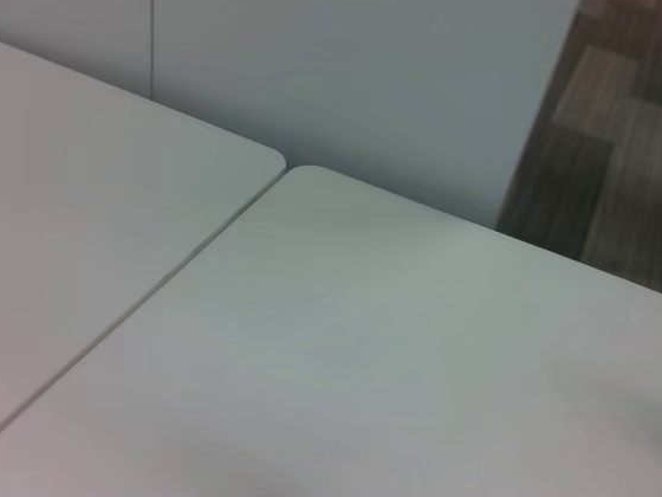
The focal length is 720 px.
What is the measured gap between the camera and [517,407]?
1.646 ft

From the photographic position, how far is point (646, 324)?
59.4 cm

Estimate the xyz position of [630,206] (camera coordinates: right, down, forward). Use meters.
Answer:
(0.864, -0.122, 2.134)

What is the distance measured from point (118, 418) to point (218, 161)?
0.312 metres

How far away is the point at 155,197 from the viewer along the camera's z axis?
629 millimetres

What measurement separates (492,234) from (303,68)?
239mm

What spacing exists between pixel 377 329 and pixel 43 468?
247mm

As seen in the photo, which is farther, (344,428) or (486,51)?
(486,51)

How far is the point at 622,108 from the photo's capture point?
8.765 ft

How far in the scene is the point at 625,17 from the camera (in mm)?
3497

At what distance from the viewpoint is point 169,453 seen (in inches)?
16.85

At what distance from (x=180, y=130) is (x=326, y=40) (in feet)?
0.571

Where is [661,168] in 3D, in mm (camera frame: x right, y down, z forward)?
(1047, -254, 2349)

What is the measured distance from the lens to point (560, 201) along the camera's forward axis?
2099 mm

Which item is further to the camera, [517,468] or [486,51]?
[486,51]

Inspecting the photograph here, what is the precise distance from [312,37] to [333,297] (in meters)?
0.261

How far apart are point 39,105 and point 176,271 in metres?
0.284

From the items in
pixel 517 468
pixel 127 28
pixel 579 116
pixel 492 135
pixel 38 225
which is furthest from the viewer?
pixel 579 116

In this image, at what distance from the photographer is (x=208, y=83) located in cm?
74.7

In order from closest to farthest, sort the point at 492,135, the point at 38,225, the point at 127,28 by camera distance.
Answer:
the point at 38,225 < the point at 492,135 < the point at 127,28

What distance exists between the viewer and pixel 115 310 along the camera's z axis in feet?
1.681

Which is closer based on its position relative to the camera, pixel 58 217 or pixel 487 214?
pixel 58 217

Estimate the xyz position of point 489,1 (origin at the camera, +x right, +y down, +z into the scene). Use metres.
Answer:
(0.129, -0.200, 0.594)
